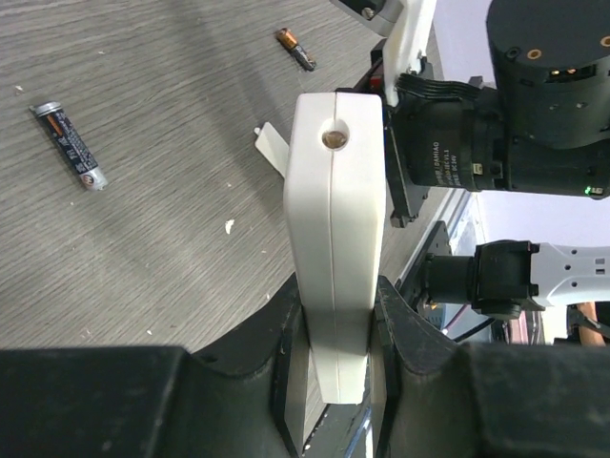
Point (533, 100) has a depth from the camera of 15.0 cm.
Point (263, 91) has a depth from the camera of 31.0 cm.
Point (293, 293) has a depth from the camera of 12.0 cm.
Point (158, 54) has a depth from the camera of 24.2 cm.
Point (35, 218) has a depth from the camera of 19.3 cm.
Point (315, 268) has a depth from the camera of 9.8 cm.
